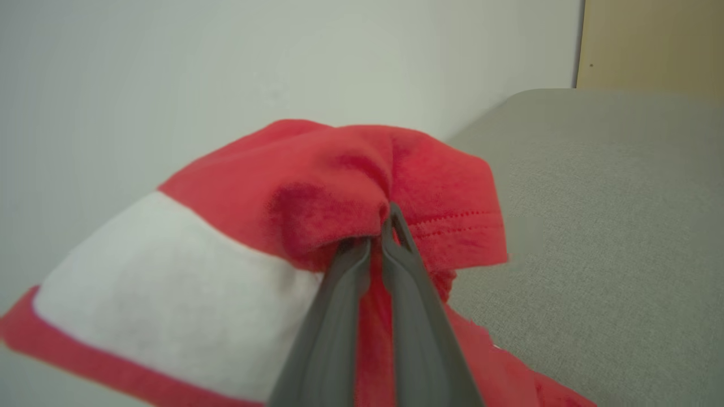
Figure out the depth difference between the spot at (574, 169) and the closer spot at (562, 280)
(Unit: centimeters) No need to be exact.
About 14 cm
